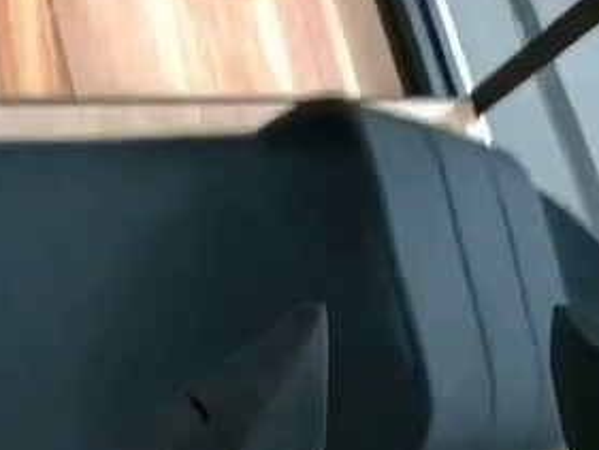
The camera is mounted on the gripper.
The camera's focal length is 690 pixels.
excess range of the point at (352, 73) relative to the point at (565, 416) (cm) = 19.9
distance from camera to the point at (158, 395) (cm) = 18.3
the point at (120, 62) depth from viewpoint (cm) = 25.8
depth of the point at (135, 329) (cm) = 18.9
